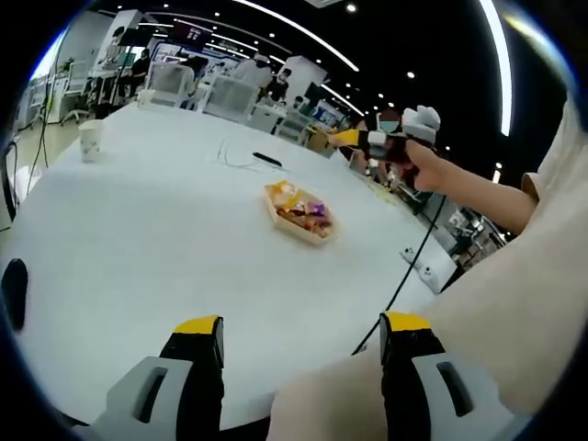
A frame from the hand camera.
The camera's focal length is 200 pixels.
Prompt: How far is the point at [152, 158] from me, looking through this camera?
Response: 362 mm

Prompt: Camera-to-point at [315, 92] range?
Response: 3403 mm

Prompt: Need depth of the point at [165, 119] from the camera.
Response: 567 mm

